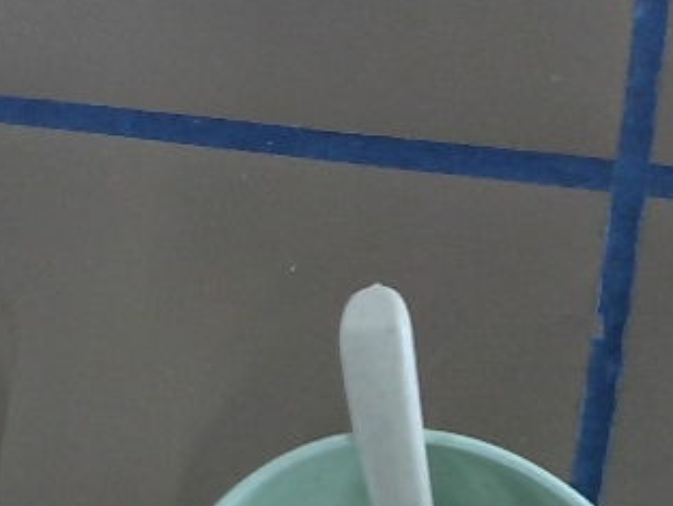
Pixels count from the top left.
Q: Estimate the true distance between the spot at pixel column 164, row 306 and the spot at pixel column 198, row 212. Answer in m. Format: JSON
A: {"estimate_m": 0.033}
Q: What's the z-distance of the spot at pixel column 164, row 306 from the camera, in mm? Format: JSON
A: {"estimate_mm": 326}
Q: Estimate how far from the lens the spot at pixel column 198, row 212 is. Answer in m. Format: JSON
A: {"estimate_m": 0.328}
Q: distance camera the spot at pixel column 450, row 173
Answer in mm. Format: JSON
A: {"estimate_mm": 302}
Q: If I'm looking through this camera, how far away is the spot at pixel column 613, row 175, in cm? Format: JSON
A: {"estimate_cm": 28.6}
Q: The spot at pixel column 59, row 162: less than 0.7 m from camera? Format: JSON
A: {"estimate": true}
